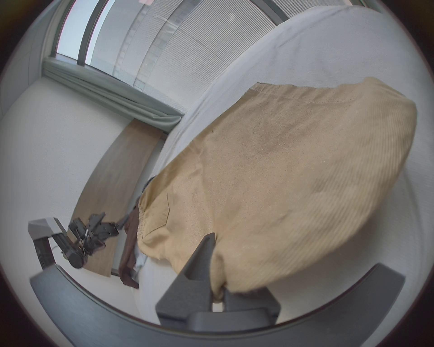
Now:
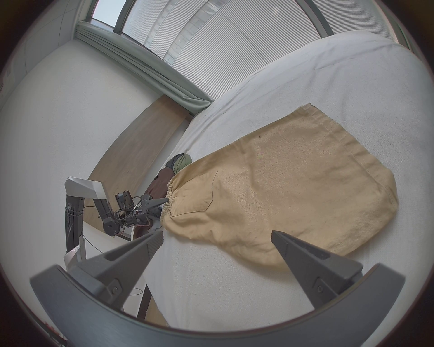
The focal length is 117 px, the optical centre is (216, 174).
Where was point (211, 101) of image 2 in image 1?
[182, 115]
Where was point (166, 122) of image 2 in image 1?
[140, 146]
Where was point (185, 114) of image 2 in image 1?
[159, 134]
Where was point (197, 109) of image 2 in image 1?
[169, 127]
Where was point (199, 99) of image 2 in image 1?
[169, 116]
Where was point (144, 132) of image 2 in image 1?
[119, 160]
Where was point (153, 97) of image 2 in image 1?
[124, 123]
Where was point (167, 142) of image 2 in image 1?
[145, 166]
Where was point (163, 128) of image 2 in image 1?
[138, 153]
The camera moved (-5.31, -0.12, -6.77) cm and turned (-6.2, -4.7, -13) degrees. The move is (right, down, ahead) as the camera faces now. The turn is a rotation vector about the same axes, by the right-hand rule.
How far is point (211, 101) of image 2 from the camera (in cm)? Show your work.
Same point in image 1: (182, 115)
Lens distortion: too large to triangulate
Depth by eye ≈ 116.5 cm
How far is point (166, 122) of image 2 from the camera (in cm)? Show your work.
Same point in image 1: (140, 146)
Lens distortion: too large to triangulate
Depth by eye ≈ 112.0 cm
